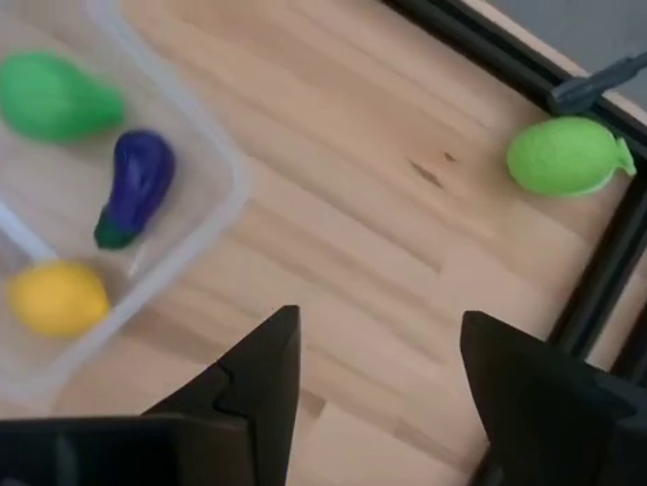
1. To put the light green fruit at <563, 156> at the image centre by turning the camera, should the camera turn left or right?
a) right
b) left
a
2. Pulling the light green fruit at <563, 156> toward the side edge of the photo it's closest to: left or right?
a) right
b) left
a
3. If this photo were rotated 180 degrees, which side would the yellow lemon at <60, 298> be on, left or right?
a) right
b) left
a
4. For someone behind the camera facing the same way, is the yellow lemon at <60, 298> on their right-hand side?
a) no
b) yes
a
